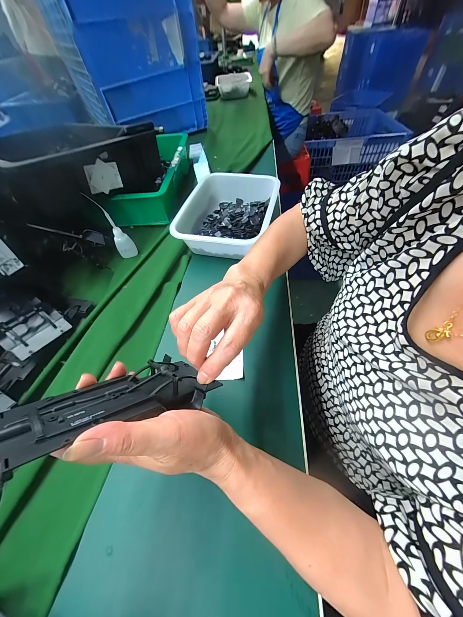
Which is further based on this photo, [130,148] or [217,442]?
[130,148]

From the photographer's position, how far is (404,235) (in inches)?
8.82

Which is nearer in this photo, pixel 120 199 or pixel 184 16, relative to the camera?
pixel 120 199

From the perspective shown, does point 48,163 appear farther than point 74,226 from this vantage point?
No

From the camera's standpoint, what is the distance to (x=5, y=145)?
604mm

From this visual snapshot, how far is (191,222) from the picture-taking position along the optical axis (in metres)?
0.493

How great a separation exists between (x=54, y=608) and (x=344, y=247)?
495 millimetres

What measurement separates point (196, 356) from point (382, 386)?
0.631ft

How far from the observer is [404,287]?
0.722 feet

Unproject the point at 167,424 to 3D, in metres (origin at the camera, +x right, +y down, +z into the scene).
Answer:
(-0.044, 0.080, 0.155)

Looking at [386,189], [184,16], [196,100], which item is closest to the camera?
[386,189]

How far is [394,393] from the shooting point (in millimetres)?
218

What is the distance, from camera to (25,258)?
40.5cm

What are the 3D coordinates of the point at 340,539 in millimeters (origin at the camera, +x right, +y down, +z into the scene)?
(85, 182, 176)

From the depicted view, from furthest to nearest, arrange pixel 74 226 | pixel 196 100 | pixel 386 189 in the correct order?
pixel 196 100
pixel 74 226
pixel 386 189

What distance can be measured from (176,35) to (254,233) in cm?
75.2

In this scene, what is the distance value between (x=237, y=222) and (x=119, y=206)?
0.861ft

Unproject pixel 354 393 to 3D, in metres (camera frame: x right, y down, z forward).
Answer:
(0.142, 0.099, 0.258)

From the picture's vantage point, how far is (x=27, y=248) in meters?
0.408

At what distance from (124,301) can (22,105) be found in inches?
56.96

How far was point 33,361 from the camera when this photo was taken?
12.97 inches

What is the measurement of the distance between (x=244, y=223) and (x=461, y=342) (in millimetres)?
384

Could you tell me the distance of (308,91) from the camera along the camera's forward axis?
42.48 inches
